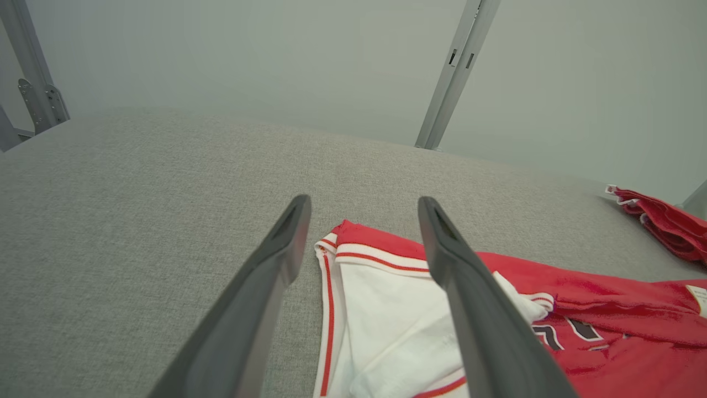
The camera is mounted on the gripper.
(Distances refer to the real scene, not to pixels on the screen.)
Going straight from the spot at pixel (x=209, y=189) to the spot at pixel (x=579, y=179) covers 64.2 cm.
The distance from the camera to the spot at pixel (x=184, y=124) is 36.7 cm.
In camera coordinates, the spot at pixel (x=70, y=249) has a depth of 19.0 cm.
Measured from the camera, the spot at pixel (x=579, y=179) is 51.7 cm away.
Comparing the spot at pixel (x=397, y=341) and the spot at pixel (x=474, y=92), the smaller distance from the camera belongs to the spot at pixel (x=397, y=341).
